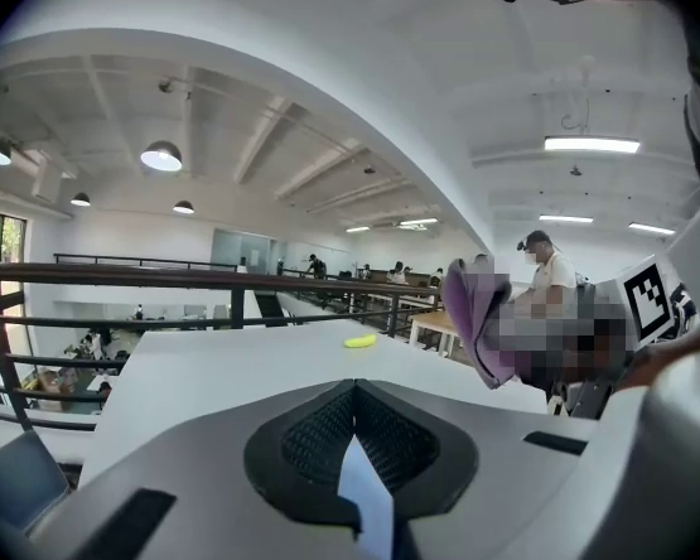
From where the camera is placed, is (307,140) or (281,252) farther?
(281,252)

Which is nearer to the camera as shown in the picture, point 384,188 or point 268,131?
point 268,131

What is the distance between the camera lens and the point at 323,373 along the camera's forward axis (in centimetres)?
51.6

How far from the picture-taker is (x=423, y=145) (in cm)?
178.0

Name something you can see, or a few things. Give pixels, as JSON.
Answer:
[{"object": "cloth", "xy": [478, 322]}]

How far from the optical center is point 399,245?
6.614 meters

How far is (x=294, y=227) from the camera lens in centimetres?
697.7

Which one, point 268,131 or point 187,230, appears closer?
point 268,131

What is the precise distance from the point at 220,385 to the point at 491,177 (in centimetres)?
510.9

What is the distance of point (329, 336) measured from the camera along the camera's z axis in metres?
0.850

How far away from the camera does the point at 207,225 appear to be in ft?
17.119

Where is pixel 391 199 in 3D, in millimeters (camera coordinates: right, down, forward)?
(1248, -2426, 5484)

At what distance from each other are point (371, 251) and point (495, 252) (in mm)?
4159

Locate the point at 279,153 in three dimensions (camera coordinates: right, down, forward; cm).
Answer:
(-171.9, -312.3, 408.2)

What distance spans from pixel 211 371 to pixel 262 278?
0.559 metres

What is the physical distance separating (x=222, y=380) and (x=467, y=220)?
3.602 meters

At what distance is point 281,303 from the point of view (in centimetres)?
624.1

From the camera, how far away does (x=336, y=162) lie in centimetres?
398.3
